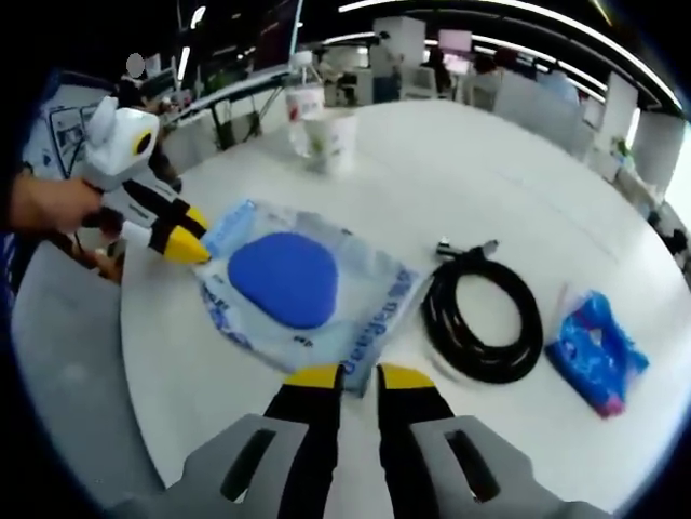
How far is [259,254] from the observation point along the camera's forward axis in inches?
7.50

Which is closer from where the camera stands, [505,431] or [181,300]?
[505,431]

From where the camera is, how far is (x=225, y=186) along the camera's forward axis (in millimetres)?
303

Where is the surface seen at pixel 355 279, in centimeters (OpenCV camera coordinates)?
(0.0, 1.2, 17.5)

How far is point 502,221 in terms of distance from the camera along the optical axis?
0.228 metres

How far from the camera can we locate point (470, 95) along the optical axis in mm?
1686

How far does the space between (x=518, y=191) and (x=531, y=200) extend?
0.98 inches

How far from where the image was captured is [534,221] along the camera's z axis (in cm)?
22.9

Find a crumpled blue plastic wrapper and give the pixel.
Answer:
(597, 351)

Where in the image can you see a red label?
[294,111]

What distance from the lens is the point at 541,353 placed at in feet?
0.421

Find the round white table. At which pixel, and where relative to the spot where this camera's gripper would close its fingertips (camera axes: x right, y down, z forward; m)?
(454, 173), offset (0.133, -0.187, 0.169)

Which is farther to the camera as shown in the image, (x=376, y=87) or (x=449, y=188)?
(x=376, y=87)

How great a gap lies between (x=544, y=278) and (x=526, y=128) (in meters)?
1.050

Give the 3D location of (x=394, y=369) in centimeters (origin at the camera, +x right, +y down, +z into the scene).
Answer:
(1.8, 4.8, 9.6)

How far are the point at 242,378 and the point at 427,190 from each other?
27.3 centimetres

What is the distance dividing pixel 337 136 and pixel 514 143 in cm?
50.8

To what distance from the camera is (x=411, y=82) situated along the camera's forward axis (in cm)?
208.1

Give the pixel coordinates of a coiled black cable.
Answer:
(483, 315)

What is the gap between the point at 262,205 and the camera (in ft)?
0.755

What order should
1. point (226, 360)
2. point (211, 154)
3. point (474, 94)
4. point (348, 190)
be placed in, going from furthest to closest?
point (474, 94), point (211, 154), point (348, 190), point (226, 360)
